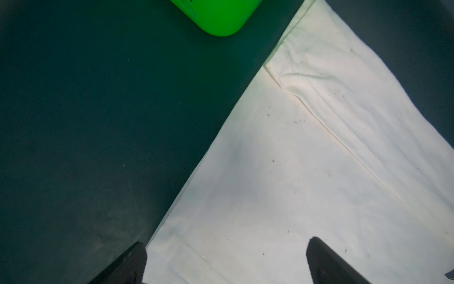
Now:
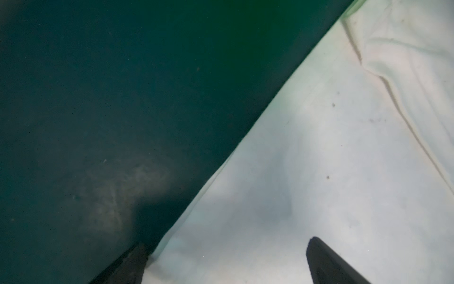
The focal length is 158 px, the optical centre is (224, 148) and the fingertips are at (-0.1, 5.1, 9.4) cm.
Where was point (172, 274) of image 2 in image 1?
[174, 233]
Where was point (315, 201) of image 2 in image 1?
[267, 177]
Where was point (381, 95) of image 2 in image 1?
[298, 106]
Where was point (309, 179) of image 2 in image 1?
[260, 163]
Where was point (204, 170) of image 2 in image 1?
[190, 164]
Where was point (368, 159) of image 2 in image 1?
[298, 146]
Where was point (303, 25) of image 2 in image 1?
[241, 71]
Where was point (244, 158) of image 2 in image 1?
[215, 154]
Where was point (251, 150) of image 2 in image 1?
[218, 148]
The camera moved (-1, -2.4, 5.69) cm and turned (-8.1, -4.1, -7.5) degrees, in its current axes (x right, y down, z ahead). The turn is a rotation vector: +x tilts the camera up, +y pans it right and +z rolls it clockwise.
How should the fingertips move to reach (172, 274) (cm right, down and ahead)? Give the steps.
Same point in image 1: (174, 233)
Lens distortion: small
With the camera's turn undone = (174, 233) rotated by (8.1, 4.1, 7.5) degrees = (180, 199)
Shift in y = 199 − 274 = -75 px
Pixels from centre = 199 − 148 = 51 px
Depth = (focal length × move down − pixels from centre × move ahead) / shift = (158 × (-2.4) − 51 × 5.69) / (-75) = (-379.2 − 290.19) / (-75) = -669.39 / (-75) = 8.9 cm
Right of the camera ≈ -2.9 cm
Down from the camera ≈ 6.6 cm
From the fingertips = (right, down, depth) − fingertips = (-2.9, 6.6, 8.9) − (-0.1, 5.1, 9.4) = (-2.8, 1.5, -0.5) cm
If I closed now, would that point be between the fingertips? maybe
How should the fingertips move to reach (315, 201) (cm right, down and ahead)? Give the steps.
Same point in image 1: (267, 177)
Lens distortion: small
With the camera's turn undone = (267, 177) rotated by (8.1, 4.1, 7.5) degrees = (276, 161)
Shift in y = 161 − 201 = -40 px
Pixels from centre = 161 − 148 = 13 px
Depth = (focal length × move down − pixels from centre × move ahead) / shift = (158 × (-2.4) − 13 × 5.69) / (-40) = (-379.2 − 73.97) / (-40) = -453.17 / (-40) = 11.3 cm
Right of the camera ≈ 6.6 cm
Down from the camera ≈ 3.5 cm
From the fingertips = (right, down, depth) − fingertips = (6.6, 3.5, 11.3) − (-0.1, 5.1, 9.4) = (6.7, -1.6, 1.9) cm
If I closed now, would that point be between the fingertips? no
